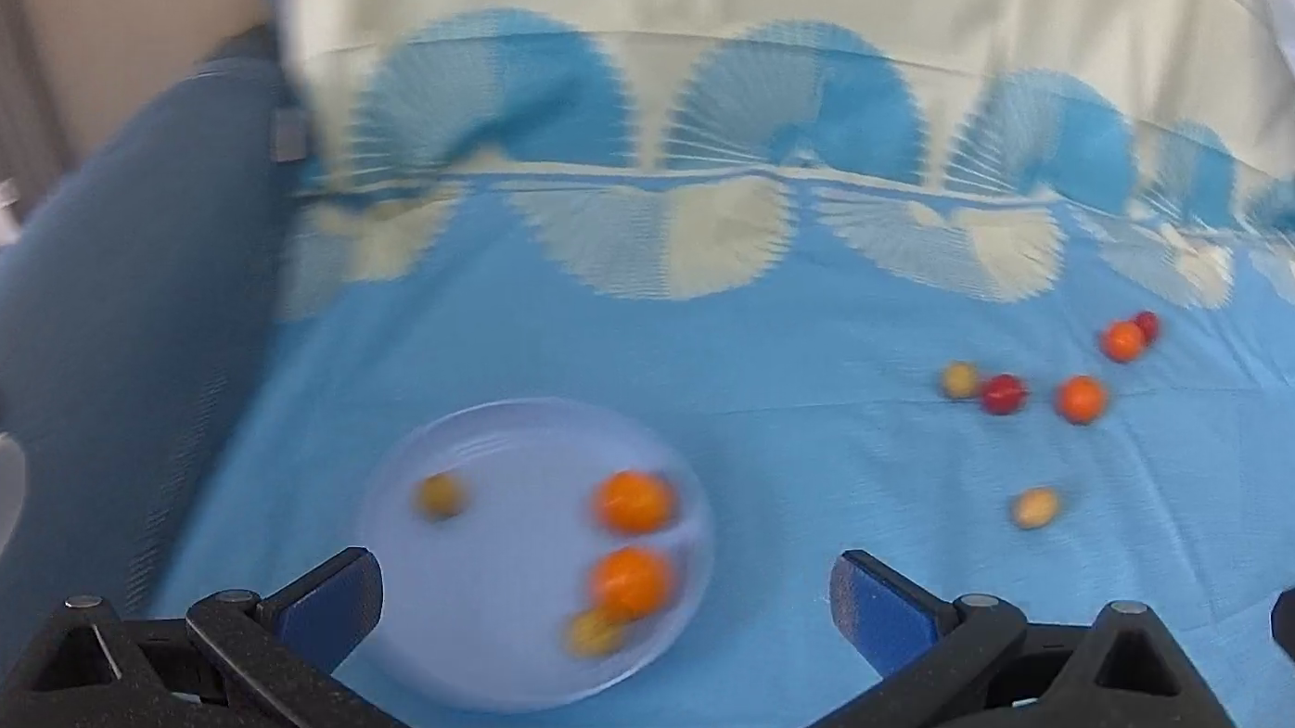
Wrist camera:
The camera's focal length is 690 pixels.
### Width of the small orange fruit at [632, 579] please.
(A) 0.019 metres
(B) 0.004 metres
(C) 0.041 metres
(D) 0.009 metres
C

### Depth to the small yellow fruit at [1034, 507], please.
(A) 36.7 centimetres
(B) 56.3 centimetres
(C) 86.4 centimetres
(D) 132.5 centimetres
A

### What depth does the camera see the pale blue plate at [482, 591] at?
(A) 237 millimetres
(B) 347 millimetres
B

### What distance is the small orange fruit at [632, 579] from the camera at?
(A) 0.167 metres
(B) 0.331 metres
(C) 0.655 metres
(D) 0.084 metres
B

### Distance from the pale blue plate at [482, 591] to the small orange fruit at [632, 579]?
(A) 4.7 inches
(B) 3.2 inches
B

